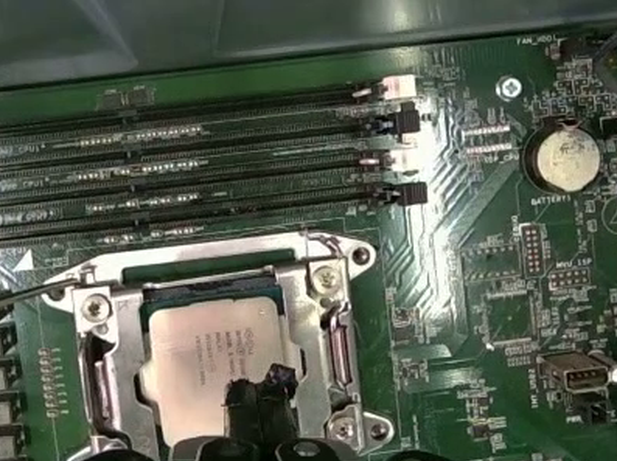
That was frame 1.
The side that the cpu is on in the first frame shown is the left.
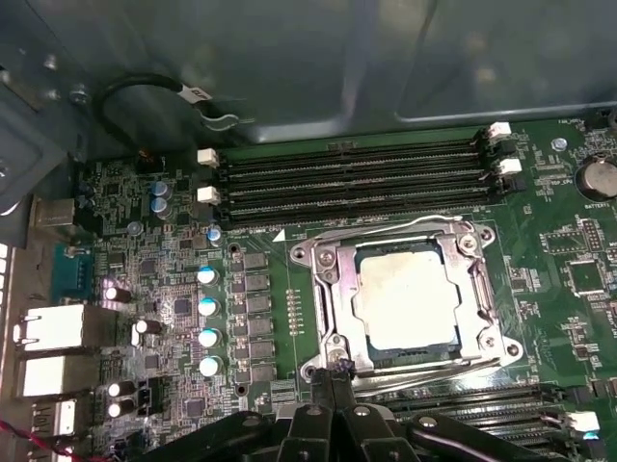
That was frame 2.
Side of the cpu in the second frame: right.
